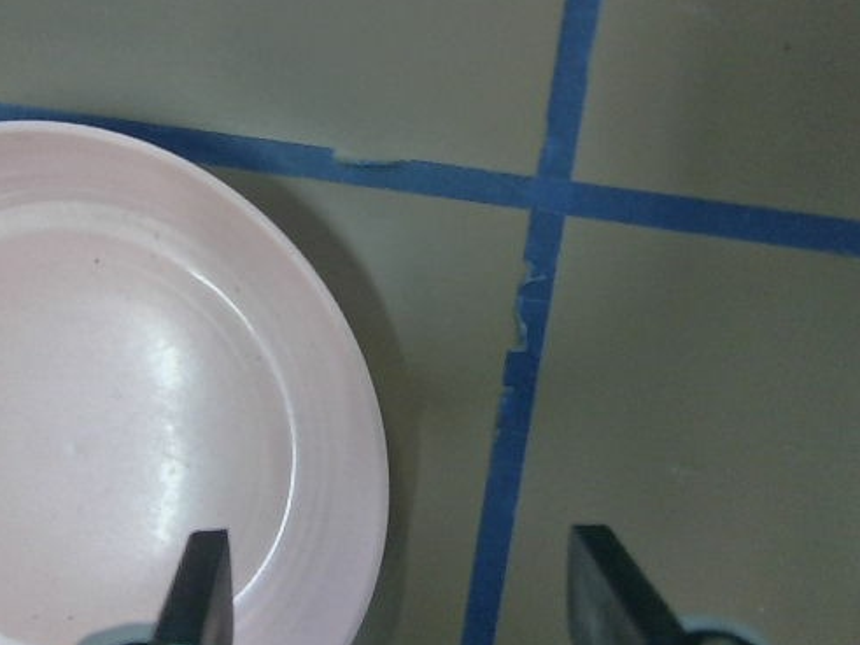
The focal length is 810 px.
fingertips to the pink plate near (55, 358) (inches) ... 5.6
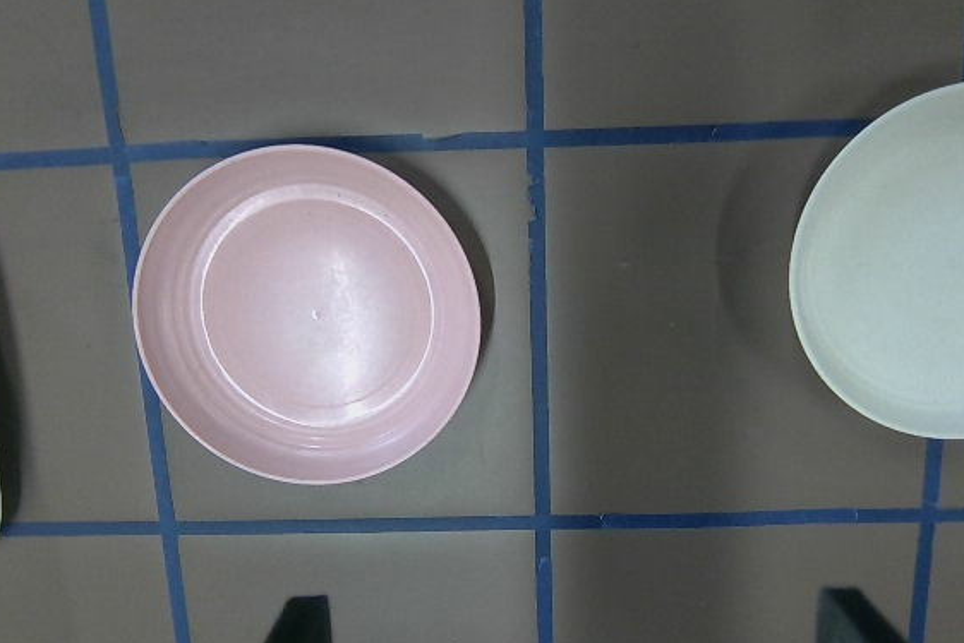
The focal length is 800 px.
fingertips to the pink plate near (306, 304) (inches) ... 14.0
